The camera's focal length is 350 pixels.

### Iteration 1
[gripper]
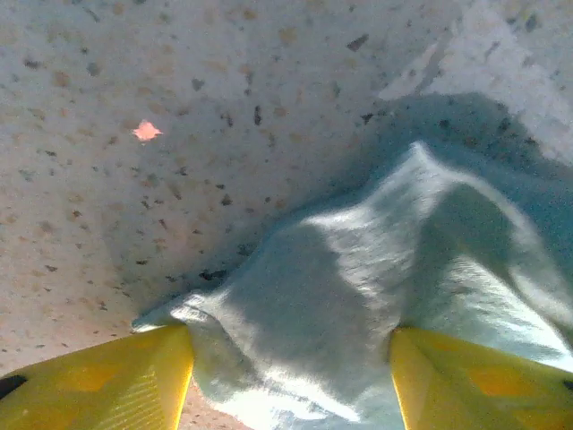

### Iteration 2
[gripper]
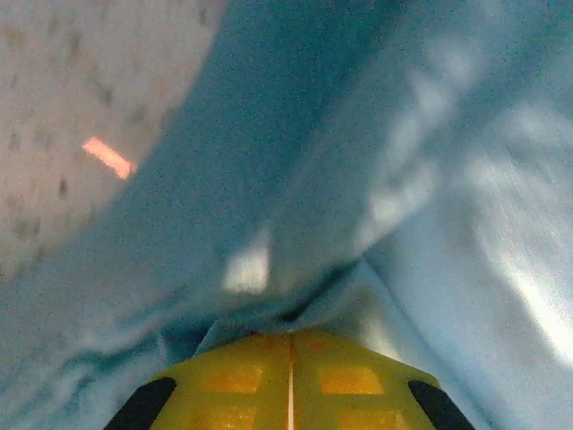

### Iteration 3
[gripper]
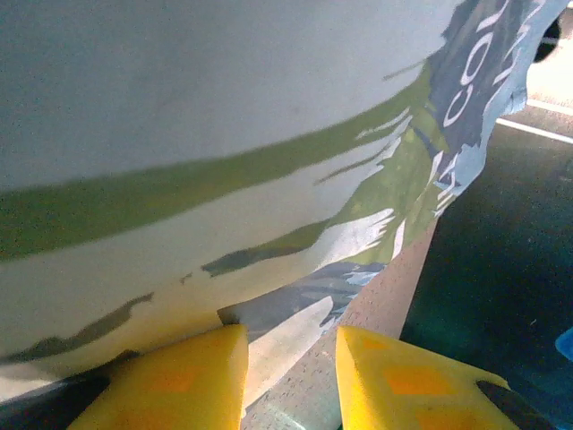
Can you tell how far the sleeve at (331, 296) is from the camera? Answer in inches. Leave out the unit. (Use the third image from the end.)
3.2
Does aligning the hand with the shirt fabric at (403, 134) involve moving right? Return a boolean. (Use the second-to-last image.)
True
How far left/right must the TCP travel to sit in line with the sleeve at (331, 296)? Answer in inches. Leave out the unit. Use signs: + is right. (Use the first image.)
0.4
